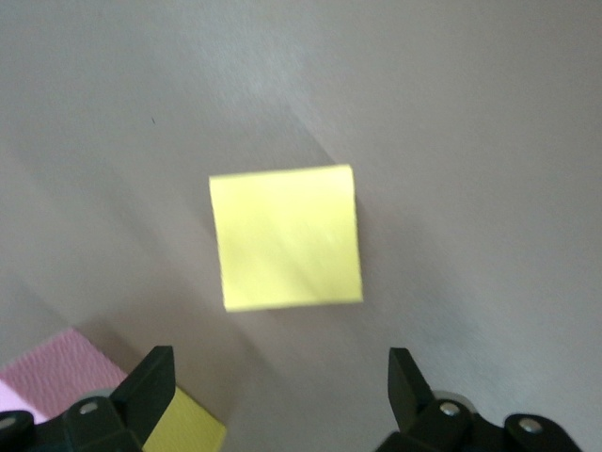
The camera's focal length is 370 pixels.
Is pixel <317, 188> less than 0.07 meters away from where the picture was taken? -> no
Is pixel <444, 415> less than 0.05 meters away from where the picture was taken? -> no
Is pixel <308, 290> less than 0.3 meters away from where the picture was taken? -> yes
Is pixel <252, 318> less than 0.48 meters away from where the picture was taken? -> yes
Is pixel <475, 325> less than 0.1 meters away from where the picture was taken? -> no
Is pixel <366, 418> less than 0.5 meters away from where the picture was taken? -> yes
